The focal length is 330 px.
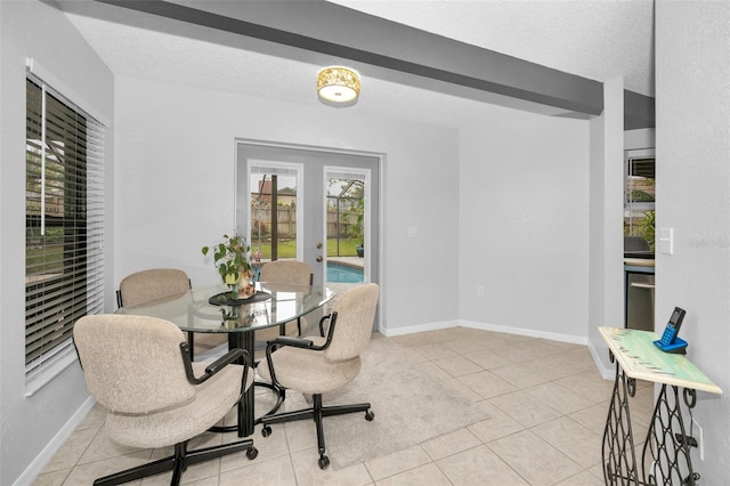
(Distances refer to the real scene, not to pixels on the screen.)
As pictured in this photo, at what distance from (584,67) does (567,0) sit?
940 mm

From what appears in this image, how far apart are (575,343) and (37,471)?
443 cm

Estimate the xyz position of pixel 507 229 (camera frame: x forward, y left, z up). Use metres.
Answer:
(4.05, -1.72, 0.16)

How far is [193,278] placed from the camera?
10.1 feet

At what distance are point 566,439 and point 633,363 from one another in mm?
1080

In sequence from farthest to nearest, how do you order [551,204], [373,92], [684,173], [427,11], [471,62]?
[551,204] → [373,92] → [471,62] → [427,11] → [684,173]

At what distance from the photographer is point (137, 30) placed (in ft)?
7.12

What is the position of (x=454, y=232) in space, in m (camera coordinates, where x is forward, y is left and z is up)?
(4.31, -1.16, 0.14)

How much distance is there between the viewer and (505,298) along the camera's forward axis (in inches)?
160

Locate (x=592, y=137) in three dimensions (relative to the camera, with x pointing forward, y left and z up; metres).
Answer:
(3.29, -2.24, 1.04)

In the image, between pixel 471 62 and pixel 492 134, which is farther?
pixel 492 134

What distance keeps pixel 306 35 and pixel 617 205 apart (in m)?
2.75

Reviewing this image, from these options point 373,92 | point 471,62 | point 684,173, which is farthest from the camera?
point 373,92

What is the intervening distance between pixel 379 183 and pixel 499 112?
59.9 inches

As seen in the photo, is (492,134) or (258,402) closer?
(258,402)

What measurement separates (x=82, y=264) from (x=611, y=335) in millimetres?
3221

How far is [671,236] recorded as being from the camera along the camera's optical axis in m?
1.53

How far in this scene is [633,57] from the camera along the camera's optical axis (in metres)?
2.46

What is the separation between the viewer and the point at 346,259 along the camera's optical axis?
157 inches

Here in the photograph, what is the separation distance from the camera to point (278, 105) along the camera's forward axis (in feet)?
11.0

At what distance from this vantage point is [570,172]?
3.62m

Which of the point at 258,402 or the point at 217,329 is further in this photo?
the point at 258,402

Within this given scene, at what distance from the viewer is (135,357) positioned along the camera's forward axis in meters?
1.27
